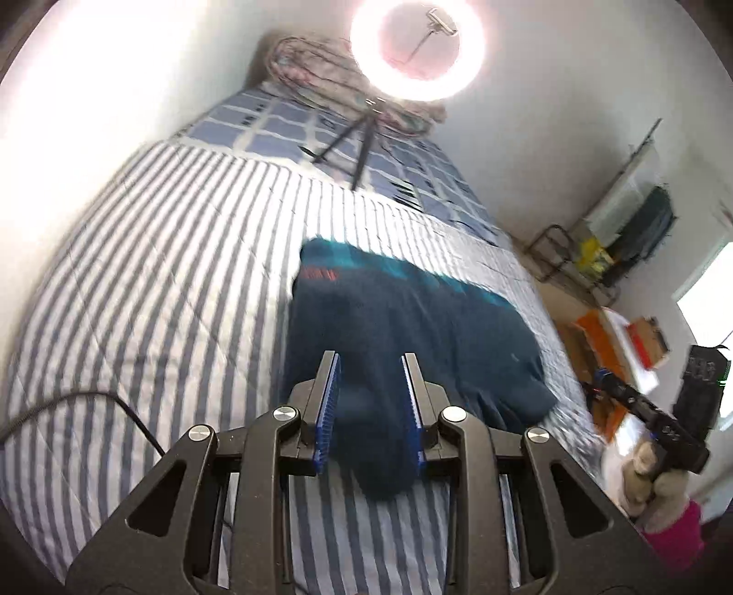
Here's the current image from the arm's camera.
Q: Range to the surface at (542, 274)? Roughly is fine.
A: About 77 inches
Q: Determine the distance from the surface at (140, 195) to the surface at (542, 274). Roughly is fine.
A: About 94 inches
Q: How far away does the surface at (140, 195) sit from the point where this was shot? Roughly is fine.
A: About 12 inches
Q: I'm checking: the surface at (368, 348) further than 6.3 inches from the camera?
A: Yes
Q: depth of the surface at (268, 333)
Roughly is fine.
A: About 11 inches
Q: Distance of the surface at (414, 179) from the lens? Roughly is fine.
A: About 32 inches
